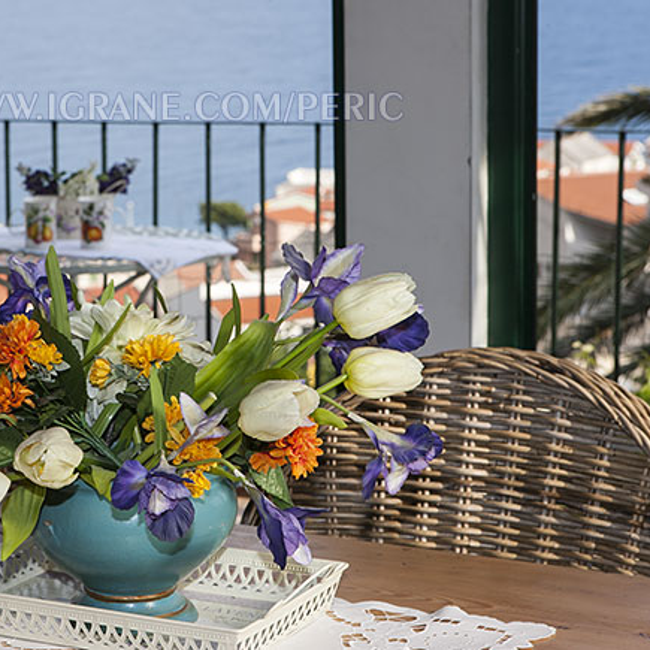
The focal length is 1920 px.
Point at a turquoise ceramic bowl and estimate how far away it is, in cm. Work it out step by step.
Pixel: (130, 547)
Edges: (36, 541), (214, 552)
Span in the image = √((214 − 36)² + (552 − 541)²) = 178 px
Physical span ≈ 16.7 cm
Distance from the camera = focal length × physical span ÷ span in the image = 1920 × 16.7 ÷ 178 = 180.1 cm
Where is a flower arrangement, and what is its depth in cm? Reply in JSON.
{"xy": [177, 402], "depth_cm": 173.7}
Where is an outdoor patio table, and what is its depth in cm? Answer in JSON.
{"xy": [72, 253], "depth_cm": 435.6}
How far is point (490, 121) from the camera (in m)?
3.813
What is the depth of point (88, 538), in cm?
179.5
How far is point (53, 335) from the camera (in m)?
1.775
